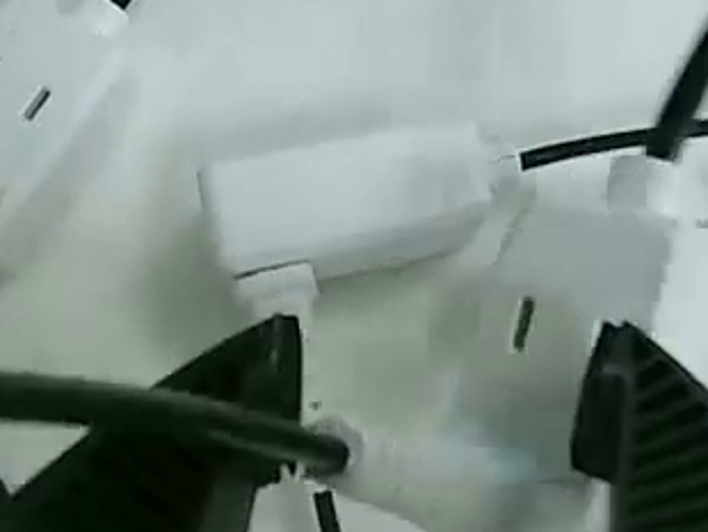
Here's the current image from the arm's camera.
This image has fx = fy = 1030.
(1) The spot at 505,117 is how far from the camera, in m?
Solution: About 0.210 meters
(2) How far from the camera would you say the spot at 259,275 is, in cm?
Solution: About 17.2 centimeters
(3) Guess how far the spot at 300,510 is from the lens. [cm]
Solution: About 19.7 centimeters
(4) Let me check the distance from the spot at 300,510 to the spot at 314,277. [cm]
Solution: About 4.8 centimeters
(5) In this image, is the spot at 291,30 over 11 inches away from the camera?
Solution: No
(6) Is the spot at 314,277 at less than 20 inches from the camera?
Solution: Yes
